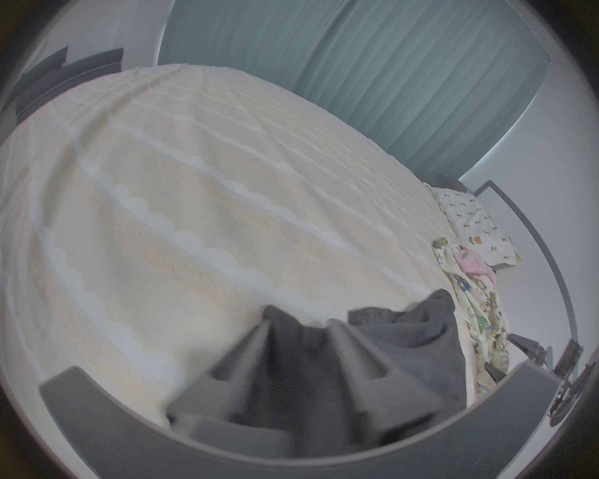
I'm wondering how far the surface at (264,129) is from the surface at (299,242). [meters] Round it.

roughly 0.24 m

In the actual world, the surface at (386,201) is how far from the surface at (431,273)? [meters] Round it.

Approximately 0.17 m.

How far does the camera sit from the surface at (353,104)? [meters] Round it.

Close to 0.97 m.

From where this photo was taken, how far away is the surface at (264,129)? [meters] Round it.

About 0.26 m.

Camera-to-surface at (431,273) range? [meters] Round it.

Estimated at 0.25 m.

